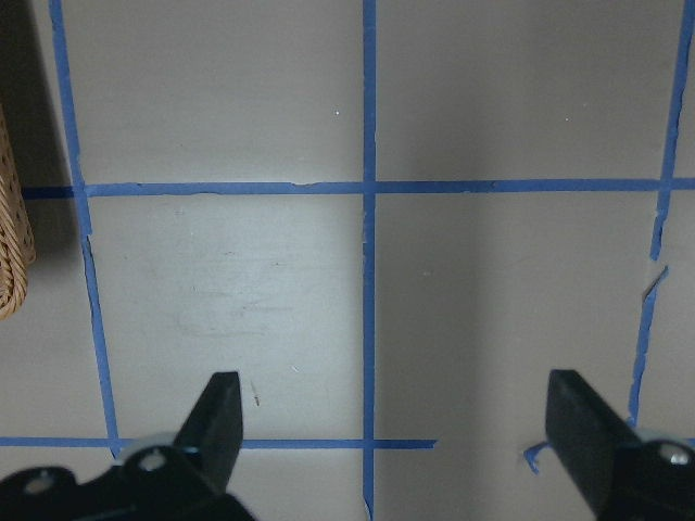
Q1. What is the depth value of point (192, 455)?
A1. About 0.11 metres from the camera.

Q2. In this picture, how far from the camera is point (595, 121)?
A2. 0.40 metres, roughly.

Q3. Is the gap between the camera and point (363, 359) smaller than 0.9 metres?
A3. Yes.

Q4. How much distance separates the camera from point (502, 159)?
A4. Looks like 0.41 metres.

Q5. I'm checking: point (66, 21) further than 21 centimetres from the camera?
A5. Yes.

